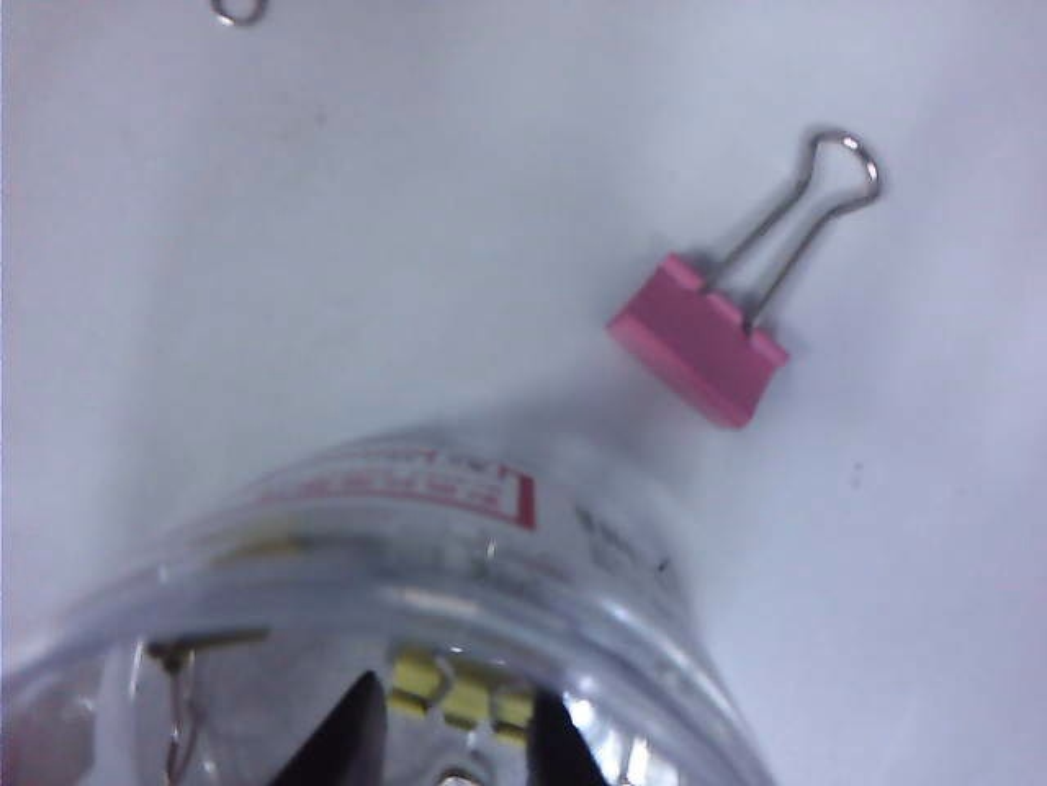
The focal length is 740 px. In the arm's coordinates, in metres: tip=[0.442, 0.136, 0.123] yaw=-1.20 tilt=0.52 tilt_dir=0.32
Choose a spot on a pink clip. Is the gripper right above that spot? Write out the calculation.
Pink clip: at (700, 336)
Spot straight below the gripper: (471, 637)
Offset right in the picture: about 0.035 m
Offset up in the picture: about 0.045 m
Picture right, in the arm's axes = (cos(yaw), sin(yaw)) = (cos(-1.20), sin(-1.20)) = (0.362, -0.932)
Picture up, in the arm's axes = (-sin(yaw), cos(yaw)) = (0.932, 0.362)
Move = offset right * picture right + offset up * picture up = 0.035 * (0.362, -0.932) + 0.045 * (0.932, 0.362) = (0.055, -0.016) m
Target = tip + move = (0.442, 0.136) + (0.055, -0.016) = (0.497, 0.120) m
Distance to move = sqrt(0.055^2 + (-0.016)^2) = 0.057 m
Lined up (within 0.02 m)? 0.057 >= 0.02, so no
